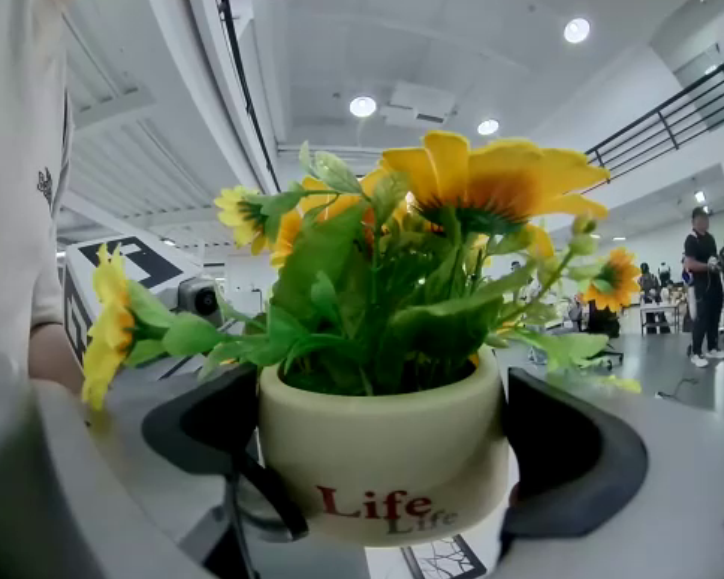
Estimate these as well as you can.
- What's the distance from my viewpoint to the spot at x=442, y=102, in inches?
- 137.0 inches, roughly.
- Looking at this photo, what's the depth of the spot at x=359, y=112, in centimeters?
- About 370.2 centimeters.
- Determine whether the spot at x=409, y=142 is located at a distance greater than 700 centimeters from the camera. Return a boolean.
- false
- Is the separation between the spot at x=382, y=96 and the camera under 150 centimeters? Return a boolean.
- false
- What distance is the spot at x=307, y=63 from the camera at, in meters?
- The spot at x=307, y=63 sits about 2.847 meters away.
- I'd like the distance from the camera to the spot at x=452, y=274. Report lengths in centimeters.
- The camera is 9.6 centimeters from the spot at x=452, y=274.
